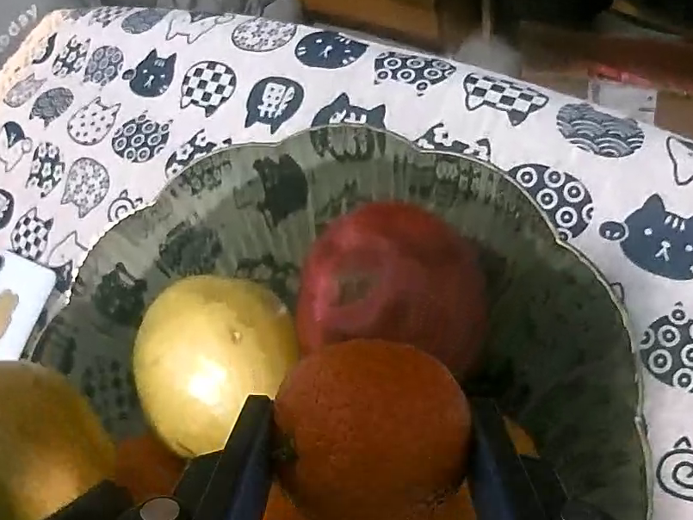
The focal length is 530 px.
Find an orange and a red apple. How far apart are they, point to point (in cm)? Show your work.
Orange: pixel (374, 424), depth ≈ 10.0 cm
Red apple: pixel (392, 273), depth ≈ 16.1 cm
Difference in the image plane ≈ 3.1 cm
Depth difference = 16.1 - 10.0 = 6.1 cm
Straight-line distance = √(difference in the image plane² + depth difference²) = √(3.1² + 6.1²) = 6.8 cm
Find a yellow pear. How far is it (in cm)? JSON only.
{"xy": [216, 343], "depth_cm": 17.2}
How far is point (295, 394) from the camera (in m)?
0.108
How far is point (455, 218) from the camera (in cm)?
22.4
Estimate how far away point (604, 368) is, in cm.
15.4
